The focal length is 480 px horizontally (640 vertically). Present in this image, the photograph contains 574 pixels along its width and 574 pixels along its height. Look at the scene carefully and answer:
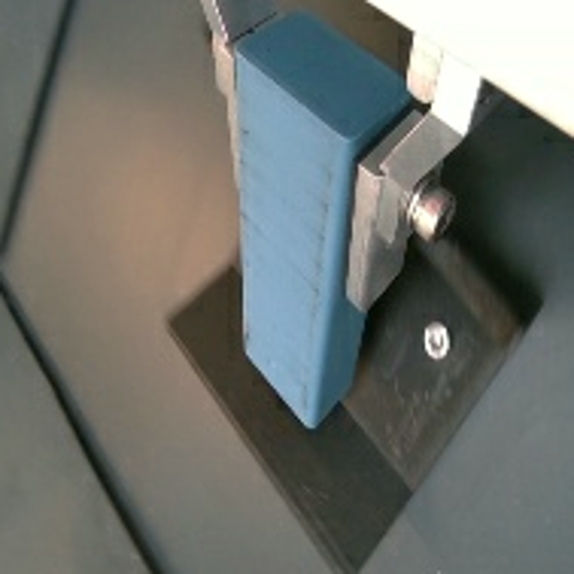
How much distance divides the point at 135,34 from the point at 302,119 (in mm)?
202

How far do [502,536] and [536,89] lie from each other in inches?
6.19

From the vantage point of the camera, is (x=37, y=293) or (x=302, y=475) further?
(x=37, y=293)

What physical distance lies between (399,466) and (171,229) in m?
0.16

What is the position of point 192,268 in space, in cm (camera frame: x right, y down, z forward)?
(-5.2, -0.7, 26.3)

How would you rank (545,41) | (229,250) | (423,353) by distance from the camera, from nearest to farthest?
(545,41)
(423,353)
(229,250)

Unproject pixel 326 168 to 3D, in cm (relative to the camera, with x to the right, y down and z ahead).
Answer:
(1.0, -2.2, 11.8)

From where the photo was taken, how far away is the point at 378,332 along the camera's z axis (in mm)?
200

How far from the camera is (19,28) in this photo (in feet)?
1.00

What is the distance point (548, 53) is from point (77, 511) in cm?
31.0

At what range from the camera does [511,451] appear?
0.18 meters

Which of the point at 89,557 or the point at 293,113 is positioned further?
the point at 89,557

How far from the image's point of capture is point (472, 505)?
18.9 centimetres

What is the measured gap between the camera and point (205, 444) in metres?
0.26

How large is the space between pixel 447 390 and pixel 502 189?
0.06 metres

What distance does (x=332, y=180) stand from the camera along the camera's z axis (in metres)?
0.12

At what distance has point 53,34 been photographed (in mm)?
309

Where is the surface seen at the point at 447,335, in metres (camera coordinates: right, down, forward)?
(0.062, 0.014, 0.180)

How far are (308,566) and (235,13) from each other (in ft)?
0.62

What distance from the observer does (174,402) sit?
0.27 meters

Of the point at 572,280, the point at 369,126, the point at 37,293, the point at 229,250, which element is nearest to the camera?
the point at 369,126

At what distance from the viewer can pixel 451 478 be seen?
0.19 metres

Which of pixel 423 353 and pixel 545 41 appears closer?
pixel 545 41
